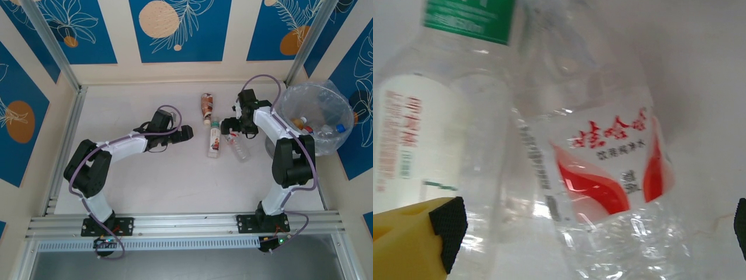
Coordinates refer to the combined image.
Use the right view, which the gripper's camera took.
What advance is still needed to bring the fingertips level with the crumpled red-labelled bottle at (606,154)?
Roughly 2.1 cm.
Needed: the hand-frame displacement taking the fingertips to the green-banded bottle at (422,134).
Estimate: 7.6 cm to the left, 1.1 cm up and 3.1 cm forward.
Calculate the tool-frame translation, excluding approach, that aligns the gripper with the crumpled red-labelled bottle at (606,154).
0.2 cm to the right and 0.9 cm up.
